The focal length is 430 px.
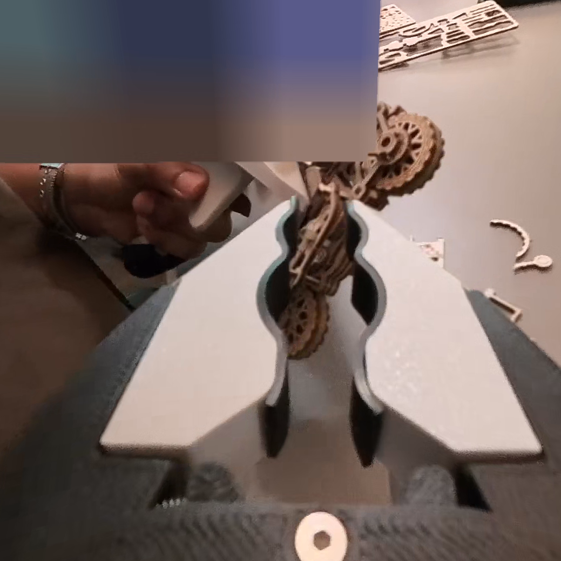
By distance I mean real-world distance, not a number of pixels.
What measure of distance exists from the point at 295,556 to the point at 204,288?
5.6 centimetres

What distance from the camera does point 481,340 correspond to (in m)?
0.08

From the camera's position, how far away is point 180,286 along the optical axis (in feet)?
0.32

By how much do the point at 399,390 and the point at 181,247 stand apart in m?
0.22

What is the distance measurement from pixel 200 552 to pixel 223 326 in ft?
0.13

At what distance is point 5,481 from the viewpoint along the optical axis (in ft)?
0.22

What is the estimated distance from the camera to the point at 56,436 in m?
0.07

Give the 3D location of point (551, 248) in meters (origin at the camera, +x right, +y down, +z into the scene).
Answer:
(0.164, -0.020, 0.246)

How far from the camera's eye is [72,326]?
28.6cm

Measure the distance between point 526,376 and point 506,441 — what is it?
0.046 feet

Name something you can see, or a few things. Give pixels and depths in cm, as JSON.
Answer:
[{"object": "model", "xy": [406, 155], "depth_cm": 16.1}]

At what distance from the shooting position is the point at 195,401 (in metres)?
0.07

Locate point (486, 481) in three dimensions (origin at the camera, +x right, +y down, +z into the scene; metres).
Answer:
(0.029, 0.027, 0.060)

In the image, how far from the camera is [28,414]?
0.758ft

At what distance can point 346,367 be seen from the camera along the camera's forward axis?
9.33 inches
